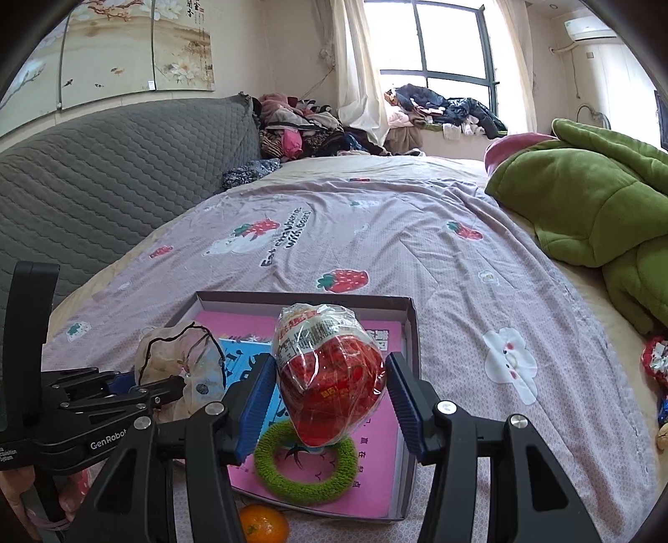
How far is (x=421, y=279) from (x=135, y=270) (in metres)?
0.622

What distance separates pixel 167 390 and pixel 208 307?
0.216 metres

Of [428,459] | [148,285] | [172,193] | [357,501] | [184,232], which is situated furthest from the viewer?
[172,193]

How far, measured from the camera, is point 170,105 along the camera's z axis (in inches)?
32.11

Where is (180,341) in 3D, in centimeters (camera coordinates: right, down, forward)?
(-11.7, 3.8, 17.1)

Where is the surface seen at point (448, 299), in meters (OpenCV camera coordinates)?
(0.153, 0.009, 0.313)

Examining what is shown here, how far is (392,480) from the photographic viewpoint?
0.484ft

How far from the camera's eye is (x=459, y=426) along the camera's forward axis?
0.064 meters

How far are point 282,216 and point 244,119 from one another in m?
1.277

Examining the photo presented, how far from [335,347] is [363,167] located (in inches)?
46.24

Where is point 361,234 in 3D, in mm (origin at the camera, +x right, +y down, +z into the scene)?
(57, -110, 479)

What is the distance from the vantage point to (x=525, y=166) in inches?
16.95

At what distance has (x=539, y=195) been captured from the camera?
0.414m

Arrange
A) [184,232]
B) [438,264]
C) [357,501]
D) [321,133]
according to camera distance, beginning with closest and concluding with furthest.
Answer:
[357,501]
[438,264]
[184,232]
[321,133]

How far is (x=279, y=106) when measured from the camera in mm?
1530

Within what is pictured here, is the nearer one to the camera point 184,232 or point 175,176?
point 184,232

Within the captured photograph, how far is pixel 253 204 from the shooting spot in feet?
2.344

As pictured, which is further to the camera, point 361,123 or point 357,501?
point 361,123

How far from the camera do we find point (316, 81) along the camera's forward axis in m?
1.910

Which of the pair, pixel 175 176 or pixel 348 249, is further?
pixel 175 176

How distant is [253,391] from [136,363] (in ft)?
0.455

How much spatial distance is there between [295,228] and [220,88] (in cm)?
171.9

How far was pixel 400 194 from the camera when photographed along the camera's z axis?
640mm
